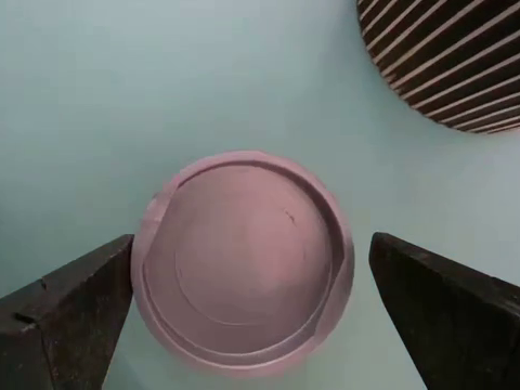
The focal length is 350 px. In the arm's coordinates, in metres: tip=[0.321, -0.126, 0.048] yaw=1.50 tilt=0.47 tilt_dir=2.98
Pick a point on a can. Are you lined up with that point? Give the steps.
Can: at (243, 260)
Going straight down, the gripper lands at: (265, 254)
Offset right in the picture ≈ -0.007 m
Offset up in the picture ≈ -0.001 m
Picture right, in the arm's axes = (cos(yaw), sin(yaw)) = (cos(1.50), sin(1.50)) = (0.071, 0.997)
Picture up, in the arm's axes = (-sin(yaw), cos(yaw)) = (-0.997, 0.071)
Move = offset right × picture right + offset up × picture up = -0.007 × (0.071, 0.997) + (-0.001) × (-0.997, 0.071) = (0.001, -0.007) m
Target = tip + move = (0.321, -0.126) + (0.001, -0.007) = (0.322, -0.133) m
Distance to move = √(0.001² + (-0.007)²) = 0.007 m
Lined up (within 0.02 m)? 0.007 < 0.02, so yes
